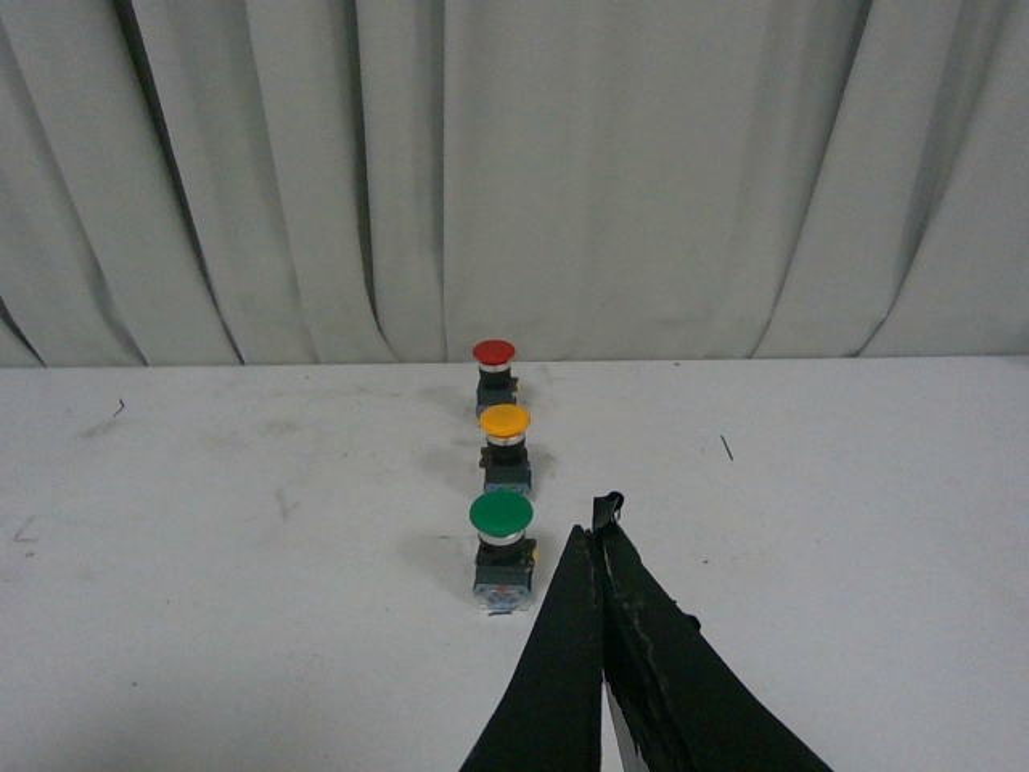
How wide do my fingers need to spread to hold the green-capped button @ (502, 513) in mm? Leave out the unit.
37
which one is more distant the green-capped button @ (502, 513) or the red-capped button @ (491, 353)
red-capped button
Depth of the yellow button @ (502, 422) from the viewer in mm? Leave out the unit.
470
